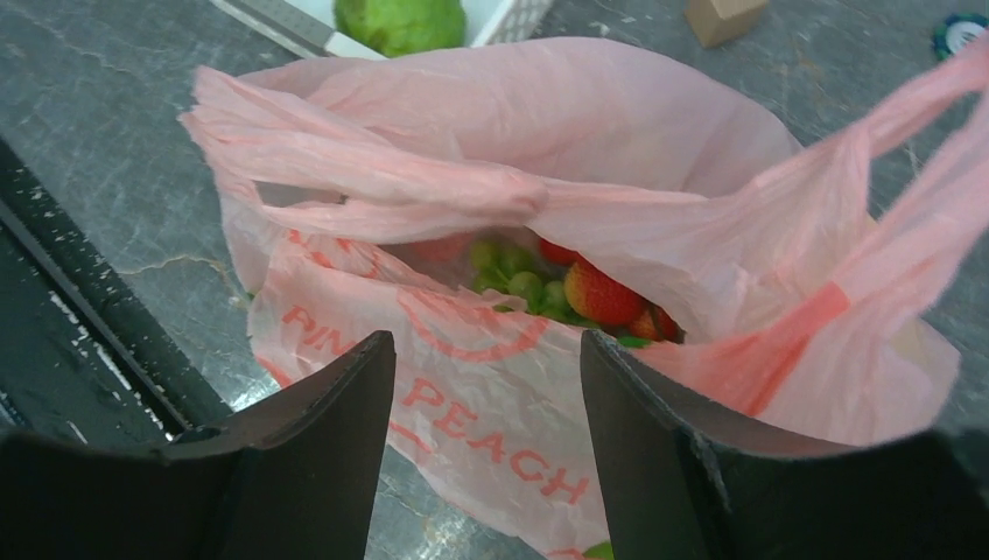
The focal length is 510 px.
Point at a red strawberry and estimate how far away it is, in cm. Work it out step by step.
Pixel: (602, 300)
Endpoints: (566, 276), (632, 320)
Size in pixels = √((632 − 566)² + (320 − 276)²) = 79 px
True size ≈ 3.9 cm
Distance from the camera = focal length × true size ÷ size in pixels = 510 × 3.9 ÷ 79 = 25.2 cm
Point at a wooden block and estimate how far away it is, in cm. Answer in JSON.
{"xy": [729, 26], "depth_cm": 30.1}
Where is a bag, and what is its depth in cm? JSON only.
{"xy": [568, 139], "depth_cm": 20.4}
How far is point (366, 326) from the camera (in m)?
0.237
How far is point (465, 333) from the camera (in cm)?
22.4
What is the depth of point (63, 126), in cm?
32.3
